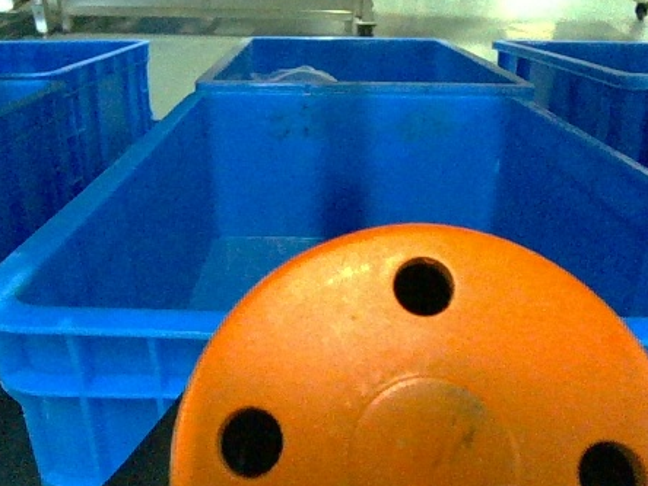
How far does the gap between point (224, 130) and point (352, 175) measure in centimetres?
13.8

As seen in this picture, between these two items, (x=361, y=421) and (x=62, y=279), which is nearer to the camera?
(x=361, y=421)

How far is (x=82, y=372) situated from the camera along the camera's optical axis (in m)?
0.19

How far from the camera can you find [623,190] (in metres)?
0.37

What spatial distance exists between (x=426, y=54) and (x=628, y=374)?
1021mm

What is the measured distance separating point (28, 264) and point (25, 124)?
351 mm

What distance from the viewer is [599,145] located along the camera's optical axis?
0.41 meters

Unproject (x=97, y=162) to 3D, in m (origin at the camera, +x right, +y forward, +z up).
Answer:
(-0.308, 0.781, 0.109)

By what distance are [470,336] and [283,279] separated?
0.94 inches

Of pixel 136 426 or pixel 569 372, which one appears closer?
pixel 569 372

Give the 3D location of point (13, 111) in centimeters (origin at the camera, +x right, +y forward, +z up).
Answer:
(-26.5, 48.7, 11.2)

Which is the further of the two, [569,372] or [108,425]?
[108,425]

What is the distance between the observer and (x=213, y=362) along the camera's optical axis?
0.07 m

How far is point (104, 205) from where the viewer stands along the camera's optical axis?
11.51 inches

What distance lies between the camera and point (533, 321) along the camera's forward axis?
70mm

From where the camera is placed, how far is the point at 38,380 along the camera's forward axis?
0.658 feet

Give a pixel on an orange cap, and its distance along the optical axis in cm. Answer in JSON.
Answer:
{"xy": [432, 416], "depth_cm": 6.5}

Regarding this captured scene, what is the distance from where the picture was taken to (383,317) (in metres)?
0.07
